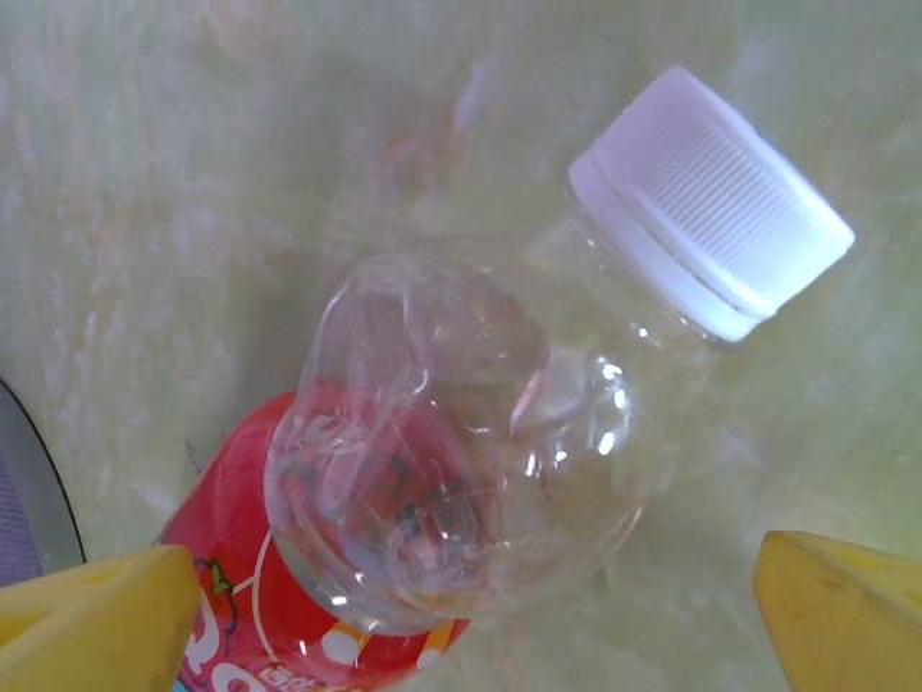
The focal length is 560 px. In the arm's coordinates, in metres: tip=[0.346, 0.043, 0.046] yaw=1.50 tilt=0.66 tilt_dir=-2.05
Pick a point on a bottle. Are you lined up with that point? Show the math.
Bottle: pixel (584, 375)
Where the gripper would land, going straight down: (552, 502)
Error right in the image: about 0.003 m
Error up in the image: about 0.026 m
Image right, in the arm's axes = (cos(yaw), sin(yaw)) = (cos(1.50), sin(1.50)) = (0.071, 0.997)
Image up, in the arm's axes = (-sin(yaw), cos(yaw)) = (-0.997, 0.071)
Move = error right * image right + error up * image up = 0.003 * (0.071, 0.997) + 0.026 * (-0.997, 0.071) = (-0.026, 0.005) m
Target = tip + move = (0.346, 0.043) + (-0.026, 0.005) = (0.320, 0.048) m
Length of the move = sqrt((-0.026)^2 + 0.005^2) = 0.026 m
Lined up (within 0.02 m)? 0.026 >= 0.02, so no
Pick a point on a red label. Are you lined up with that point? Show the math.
Red label: pixel (264, 637)
Where the gripper would land, going straight down: (552, 502)
Error right in the image: about -0.037 m
Error up in the image: about -0.019 m
Image right, in the arm's axes = (cos(yaw), sin(yaw)) = (cos(1.50), sin(1.50)) = (0.071, 0.997)
Image up, in the arm's axes = (-sin(yaw), cos(yaw)) = (-0.997, 0.071)
Move = error right * image right + error up * image up = -0.037 * (0.071, 0.997) + (-0.019) * (-0.997, 0.071) = (0.016, -0.038) m
Target = tip + move = (0.346, 0.043) + (0.016, -0.038) = (0.362, 0.005) m
Length of the move = sqrt(0.016^2 + (-0.038)^2) = 0.041 m
Lined up (within 0.02 m)? 0.041 >= 0.02, so no
